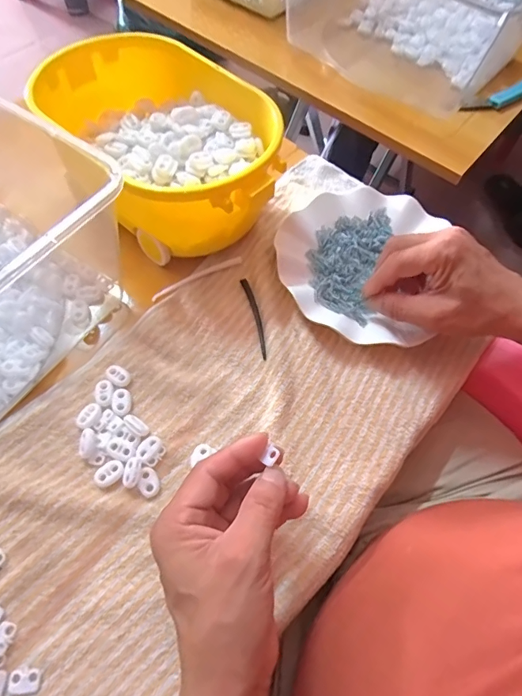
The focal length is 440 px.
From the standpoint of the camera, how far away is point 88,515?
31.9 cm

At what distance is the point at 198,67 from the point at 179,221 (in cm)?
18.1

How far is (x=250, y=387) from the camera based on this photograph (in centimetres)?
37.8

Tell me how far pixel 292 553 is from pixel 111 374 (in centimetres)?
20.1

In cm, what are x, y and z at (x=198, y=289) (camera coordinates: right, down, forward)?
(-6.0, -5.5, 41.9)

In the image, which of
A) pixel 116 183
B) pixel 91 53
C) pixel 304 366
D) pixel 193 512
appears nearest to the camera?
pixel 193 512

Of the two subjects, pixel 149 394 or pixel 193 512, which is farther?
pixel 149 394

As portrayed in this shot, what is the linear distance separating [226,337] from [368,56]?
0.511 m

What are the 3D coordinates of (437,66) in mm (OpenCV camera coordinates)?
(253, -404, 631)

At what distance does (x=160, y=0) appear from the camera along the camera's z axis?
0.710 meters

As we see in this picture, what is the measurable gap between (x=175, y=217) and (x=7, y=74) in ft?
5.064

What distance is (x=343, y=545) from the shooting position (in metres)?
0.325

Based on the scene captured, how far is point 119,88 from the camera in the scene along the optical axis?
468 mm

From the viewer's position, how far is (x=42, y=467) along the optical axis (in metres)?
0.336

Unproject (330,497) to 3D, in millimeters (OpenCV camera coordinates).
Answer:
(53, 114, 337)

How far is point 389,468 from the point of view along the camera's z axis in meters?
0.351

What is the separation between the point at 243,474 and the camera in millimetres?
293

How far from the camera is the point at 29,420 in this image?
0.349 meters

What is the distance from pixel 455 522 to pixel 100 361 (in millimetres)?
304

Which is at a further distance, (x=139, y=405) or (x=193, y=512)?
(x=139, y=405)

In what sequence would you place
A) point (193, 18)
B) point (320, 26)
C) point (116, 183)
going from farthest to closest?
point (193, 18), point (320, 26), point (116, 183)

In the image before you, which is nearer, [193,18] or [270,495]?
[270,495]

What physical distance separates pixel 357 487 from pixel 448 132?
480 millimetres
